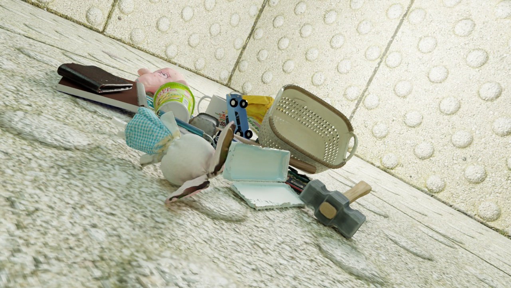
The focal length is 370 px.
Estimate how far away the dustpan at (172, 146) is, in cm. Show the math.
Edges: (112, 122), (230, 146)
Actual size ≈ 22.6 cm
Size in the image = √((230 − 112)² + (146 − 122)²) = 120 px
Distance = focal length × actual size ÷ size in the image = 370 × 22.6 ÷ 120 = 69.7 cm
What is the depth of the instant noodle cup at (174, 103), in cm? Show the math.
Edges: (154, 93), (194, 106)
Actual size ≈ 9.4 cm
Size in the image = √((194 − 154)² + (106 − 93)²) = 42 px
Distance = focal length × actual size ÷ size in the image = 370 × 9.4 ÷ 42 = 82.8 cm
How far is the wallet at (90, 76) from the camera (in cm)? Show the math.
Edges: (63, 63), (122, 90)
Actual size ≈ 13.4 cm
Size in the image = √((122 − 63)² + (90 − 63)²) = 65 px
Distance = focal length × actual size ÷ size in the image = 370 × 13.4 ÷ 65 = 76.3 cm
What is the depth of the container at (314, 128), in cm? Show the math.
Edges: (267, 110), (350, 159)
Actual size ≈ 25.4 cm
Size in the image = √((350 − 267)² + (159 − 110)²) = 96 px
Distance = focal length × actual size ÷ size in the image = 370 × 25.4 ÷ 96 = 97.9 cm
